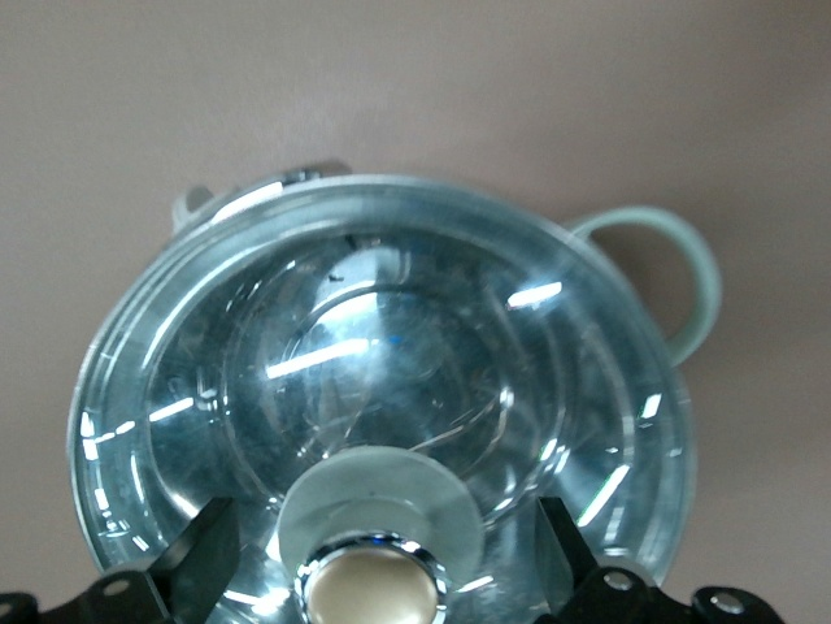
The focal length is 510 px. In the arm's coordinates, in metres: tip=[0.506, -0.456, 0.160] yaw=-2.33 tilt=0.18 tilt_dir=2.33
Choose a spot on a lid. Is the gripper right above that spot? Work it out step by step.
Lid: at (390, 338)
Going straight down, the gripper lands at: (387, 508)
Error right in the picture ≈ -0.003 m
Error up in the picture ≈ 0.029 m
Picture right, in the arm's axes = (cos(yaw), sin(yaw)) = (cos(-2.33), sin(-2.33)) = (-0.688, -0.725)
Picture up, in the arm's axes = (-sin(yaw), cos(yaw)) = (0.725, -0.688)
Move = error right × picture right + error up × picture up = -0.003 × (-0.688, -0.725) + 0.029 × (0.725, -0.688) = (0.023, -0.018) m
Target = tip + move = (0.506, -0.456) + (0.023, -0.018) = (0.529, -0.474) m
Length of the move = √(0.023² + (-0.018)²) = 0.029 m
Lined up (within 0.02 m)? 0.029 ≥ 0.02, so no
